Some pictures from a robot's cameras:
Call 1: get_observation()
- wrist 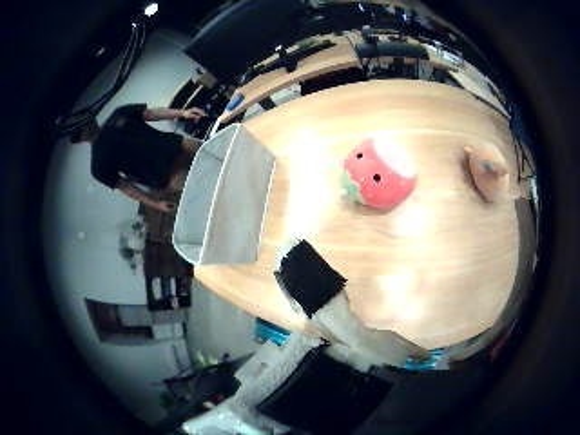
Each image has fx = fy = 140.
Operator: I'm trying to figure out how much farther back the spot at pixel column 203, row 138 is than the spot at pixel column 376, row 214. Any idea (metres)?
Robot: ~1.734 m
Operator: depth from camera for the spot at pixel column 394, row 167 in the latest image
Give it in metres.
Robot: ~0.163 m
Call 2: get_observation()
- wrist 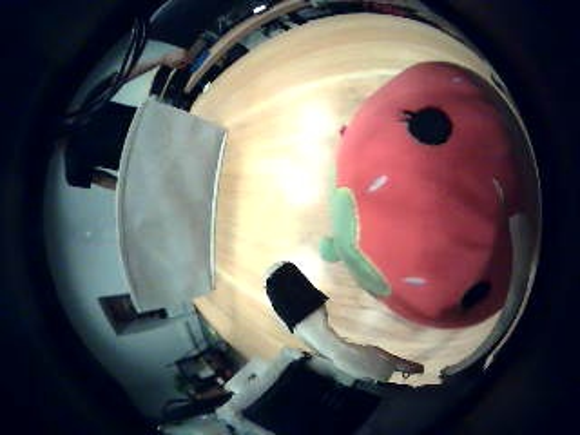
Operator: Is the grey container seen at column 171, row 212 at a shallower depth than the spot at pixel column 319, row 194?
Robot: no
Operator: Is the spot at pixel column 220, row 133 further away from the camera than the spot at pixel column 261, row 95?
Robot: yes
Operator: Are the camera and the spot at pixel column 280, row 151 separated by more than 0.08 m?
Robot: yes
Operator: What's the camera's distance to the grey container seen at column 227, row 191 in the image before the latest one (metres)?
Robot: ~0.267 m
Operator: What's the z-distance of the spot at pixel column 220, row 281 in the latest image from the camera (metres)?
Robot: ~0.226 m
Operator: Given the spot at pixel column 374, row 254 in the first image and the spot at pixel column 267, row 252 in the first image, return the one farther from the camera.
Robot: the spot at pixel column 267, row 252 in the first image
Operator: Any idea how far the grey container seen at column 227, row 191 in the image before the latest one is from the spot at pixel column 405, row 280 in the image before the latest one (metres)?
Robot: ~0.386 m
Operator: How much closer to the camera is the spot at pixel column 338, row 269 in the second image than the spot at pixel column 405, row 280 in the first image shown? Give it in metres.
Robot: 0.069 m
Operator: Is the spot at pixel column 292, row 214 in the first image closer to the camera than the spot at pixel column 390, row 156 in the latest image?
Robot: no
